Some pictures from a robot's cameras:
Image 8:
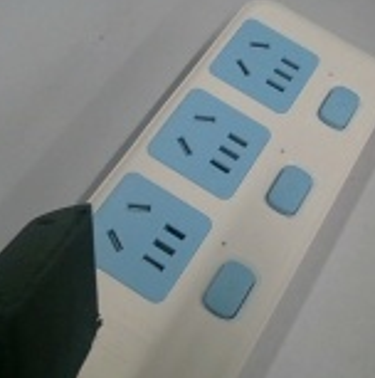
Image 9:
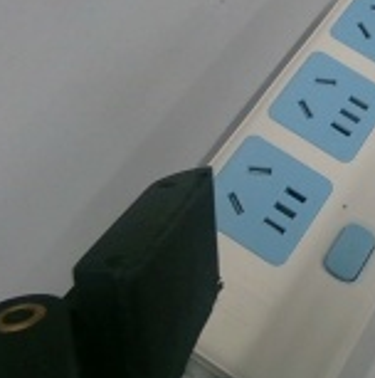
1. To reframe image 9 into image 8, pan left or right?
Right
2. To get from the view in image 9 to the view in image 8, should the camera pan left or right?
Right
